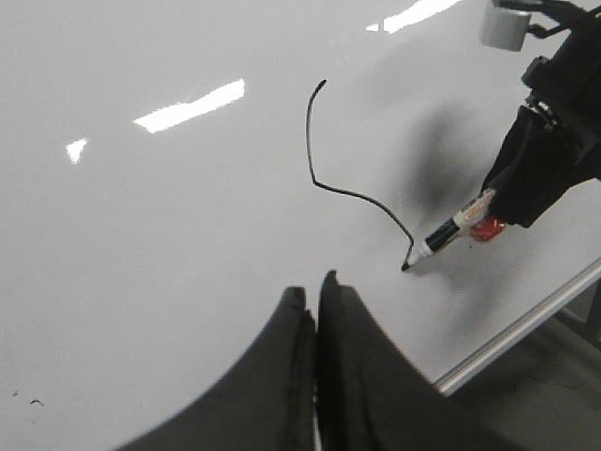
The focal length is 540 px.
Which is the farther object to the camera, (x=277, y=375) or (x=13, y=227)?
(x=13, y=227)

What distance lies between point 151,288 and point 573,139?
28.3cm

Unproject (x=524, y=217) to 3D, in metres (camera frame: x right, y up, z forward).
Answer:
(0.156, 0.005, 0.375)

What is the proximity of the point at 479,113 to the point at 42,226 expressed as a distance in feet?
1.122

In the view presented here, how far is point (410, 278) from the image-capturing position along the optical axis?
439mm

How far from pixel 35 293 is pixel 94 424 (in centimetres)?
8.9

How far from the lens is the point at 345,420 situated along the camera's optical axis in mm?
78

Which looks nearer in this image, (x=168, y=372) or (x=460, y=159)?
(x=168, y=372)

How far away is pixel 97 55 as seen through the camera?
0.338 m

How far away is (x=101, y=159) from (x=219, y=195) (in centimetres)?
7.7

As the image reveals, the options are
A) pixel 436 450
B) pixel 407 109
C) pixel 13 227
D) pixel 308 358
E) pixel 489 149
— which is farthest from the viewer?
pixel 489 149

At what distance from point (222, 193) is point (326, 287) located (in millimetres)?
258

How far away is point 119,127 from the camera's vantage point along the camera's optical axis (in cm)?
34.6

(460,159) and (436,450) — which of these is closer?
(436,450)

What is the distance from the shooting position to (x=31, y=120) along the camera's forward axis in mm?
327

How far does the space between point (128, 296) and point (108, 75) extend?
139 mm

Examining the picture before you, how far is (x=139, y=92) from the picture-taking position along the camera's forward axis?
350 mm

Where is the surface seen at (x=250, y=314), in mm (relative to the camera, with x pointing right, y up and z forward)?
(-35, -62, 388)

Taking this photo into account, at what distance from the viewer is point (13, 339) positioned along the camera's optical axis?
0.330m

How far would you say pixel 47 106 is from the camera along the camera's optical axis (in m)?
0.330

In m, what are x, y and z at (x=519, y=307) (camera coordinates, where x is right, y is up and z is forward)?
(0.195, -0.073, 0.485)

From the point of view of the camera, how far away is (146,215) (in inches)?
14.00

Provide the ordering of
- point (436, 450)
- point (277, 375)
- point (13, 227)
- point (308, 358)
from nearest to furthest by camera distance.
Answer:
point (436, 450)
point (277, 375)
point (308, 358)
point (13, 227)
